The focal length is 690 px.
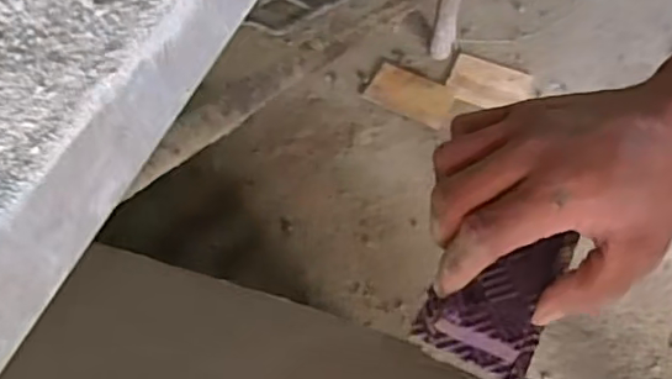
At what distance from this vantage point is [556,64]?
1371 mm

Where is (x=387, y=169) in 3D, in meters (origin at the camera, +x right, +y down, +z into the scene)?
(0.094, -0.036, 1.244)

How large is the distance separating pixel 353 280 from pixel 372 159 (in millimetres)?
237

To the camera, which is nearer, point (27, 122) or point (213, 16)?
point (27, 122)

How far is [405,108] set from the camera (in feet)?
4.295

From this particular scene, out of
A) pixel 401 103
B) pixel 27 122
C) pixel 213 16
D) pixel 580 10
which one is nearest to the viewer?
pixel 27 122

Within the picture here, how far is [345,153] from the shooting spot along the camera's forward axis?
126.4 centimetres

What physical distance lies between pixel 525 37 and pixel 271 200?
0.636 m

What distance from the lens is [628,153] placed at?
0.990ft

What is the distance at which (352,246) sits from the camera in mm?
1174

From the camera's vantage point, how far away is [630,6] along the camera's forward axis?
1456mm

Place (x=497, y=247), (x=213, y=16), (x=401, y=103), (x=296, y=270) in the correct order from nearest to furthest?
(x=213, y=16) → (x=497, y=247) → (x=296, y=270) → (x=401, y=103)

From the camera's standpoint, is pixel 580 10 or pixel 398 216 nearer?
pixel 398 216

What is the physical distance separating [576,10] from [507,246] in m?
1.282

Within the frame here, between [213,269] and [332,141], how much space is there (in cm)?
32.8

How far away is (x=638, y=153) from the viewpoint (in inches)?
11.94

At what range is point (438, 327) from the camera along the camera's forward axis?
34.4 centimetres

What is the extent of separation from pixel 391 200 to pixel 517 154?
0.907 meters

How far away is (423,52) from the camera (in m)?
1.395

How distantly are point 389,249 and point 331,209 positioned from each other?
12.9cm

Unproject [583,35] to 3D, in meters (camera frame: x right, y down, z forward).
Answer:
(0.518, -0.322, 1.416)

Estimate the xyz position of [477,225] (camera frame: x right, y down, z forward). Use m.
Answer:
(0.065, 0.016, 0.311)
